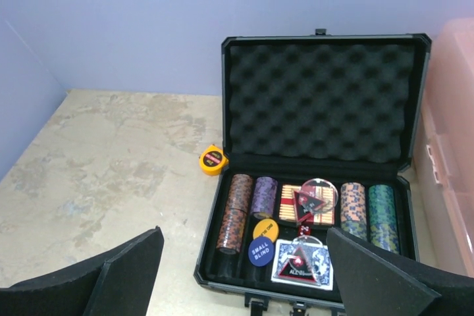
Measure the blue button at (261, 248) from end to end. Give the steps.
True size ≈ 4.6 cm
Opposite edges: (261, 236), (261, 266)
Size in the image = 266 - 236 = 30 px
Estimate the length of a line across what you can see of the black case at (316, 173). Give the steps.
True size ≈ 30.7 cm
Opposite edges: (224, 168), (402, 178)
Size in the image = √((402 - 224)² + (178 - 168)²) = 178 px
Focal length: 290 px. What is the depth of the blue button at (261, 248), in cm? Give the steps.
Depth = focal length × true size / size in the image = 290 × 4.6 / 30 = 44.5 cm
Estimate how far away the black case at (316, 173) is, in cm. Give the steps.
Depth = focal length × true size / size in the image = 290 × 30.7 / 178 = 50.0 cm
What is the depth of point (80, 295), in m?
0.071
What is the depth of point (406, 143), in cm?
46.7
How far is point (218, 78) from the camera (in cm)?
67.4
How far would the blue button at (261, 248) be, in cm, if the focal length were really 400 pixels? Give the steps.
Depth = focal length × true size / size in the image = 400 × 4.6 / 30 = 61.3 cm
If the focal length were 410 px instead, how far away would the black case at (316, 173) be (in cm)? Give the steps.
Depth = focal length × true size / size in the image = 410 × 30.7 / 178 = 70.7 cm
